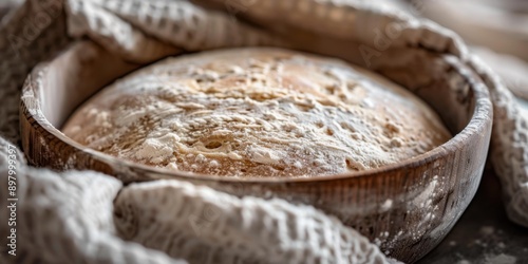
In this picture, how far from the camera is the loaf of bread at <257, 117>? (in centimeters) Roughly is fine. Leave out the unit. 54
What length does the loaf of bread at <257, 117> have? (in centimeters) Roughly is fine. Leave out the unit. 20
